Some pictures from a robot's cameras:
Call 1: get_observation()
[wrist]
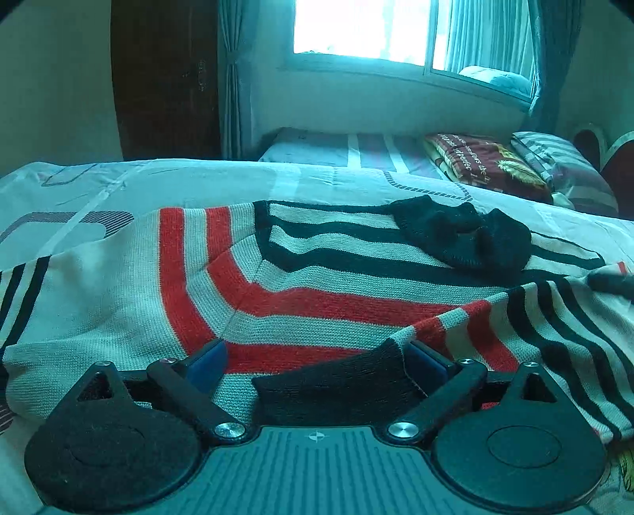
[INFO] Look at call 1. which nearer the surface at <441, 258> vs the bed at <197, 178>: the surface at <441, 258>
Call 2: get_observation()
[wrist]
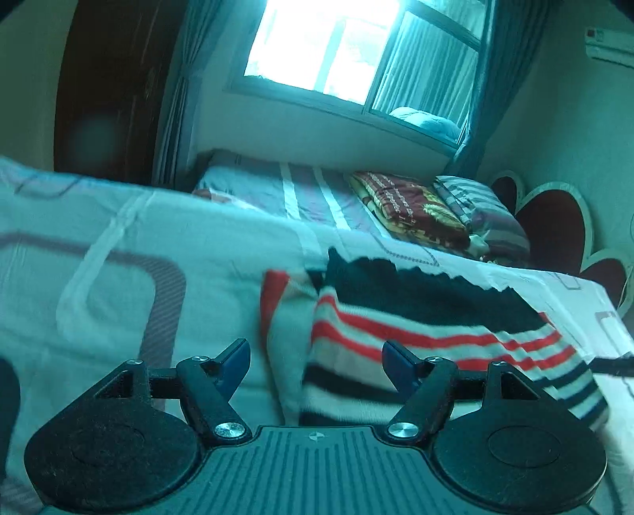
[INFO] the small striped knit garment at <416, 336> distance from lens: 10.6 in
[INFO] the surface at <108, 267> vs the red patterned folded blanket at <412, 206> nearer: the surface at <108, 267>
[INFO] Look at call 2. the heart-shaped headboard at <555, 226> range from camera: 55.7 in
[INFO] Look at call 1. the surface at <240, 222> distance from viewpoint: 8.8 in
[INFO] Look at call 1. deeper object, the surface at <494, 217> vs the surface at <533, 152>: the surface at <533, 152>
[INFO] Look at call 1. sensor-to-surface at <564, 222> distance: 11.8 in
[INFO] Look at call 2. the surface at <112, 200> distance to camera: 11.8 in
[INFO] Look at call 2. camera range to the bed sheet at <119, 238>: 10.0 in
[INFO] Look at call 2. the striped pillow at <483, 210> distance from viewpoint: 56.2 in
